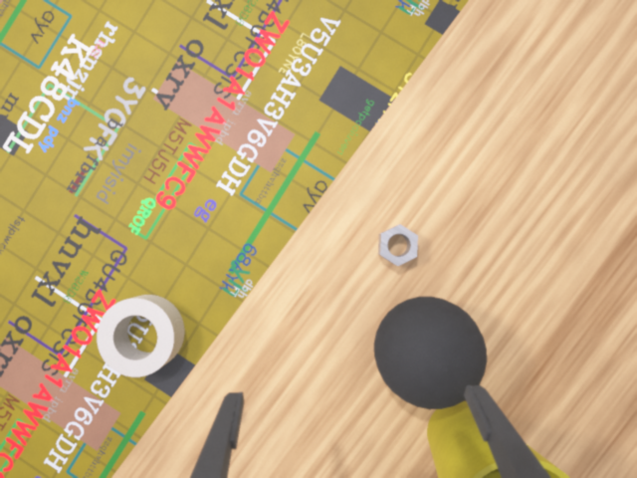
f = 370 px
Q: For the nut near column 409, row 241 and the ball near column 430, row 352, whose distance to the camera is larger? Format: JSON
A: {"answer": "nut"}
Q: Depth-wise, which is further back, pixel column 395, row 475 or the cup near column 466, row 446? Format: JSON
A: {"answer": "pixel column 395, row 475"}
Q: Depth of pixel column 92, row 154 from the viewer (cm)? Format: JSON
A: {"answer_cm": 28.4}
